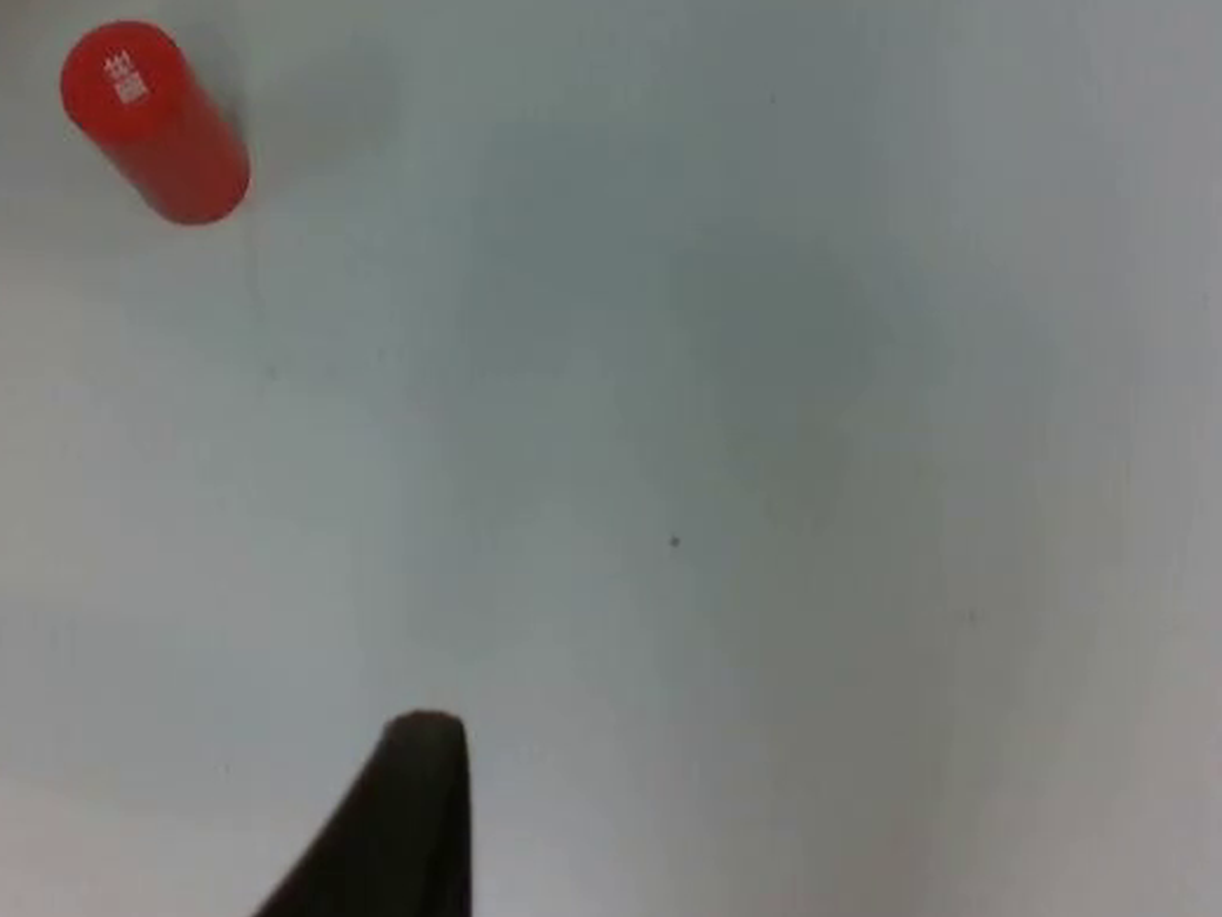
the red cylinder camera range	0.326 meters
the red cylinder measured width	0.027 meters
